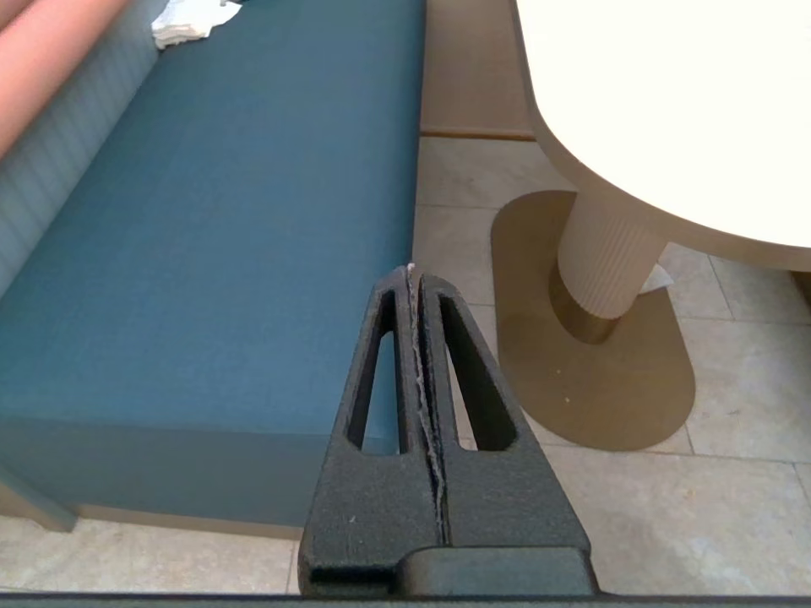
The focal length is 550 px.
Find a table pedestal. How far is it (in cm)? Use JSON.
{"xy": [596, 366], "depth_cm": 111.0}
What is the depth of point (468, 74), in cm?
145.9
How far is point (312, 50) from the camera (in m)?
0.979
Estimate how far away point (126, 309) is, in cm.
62.9
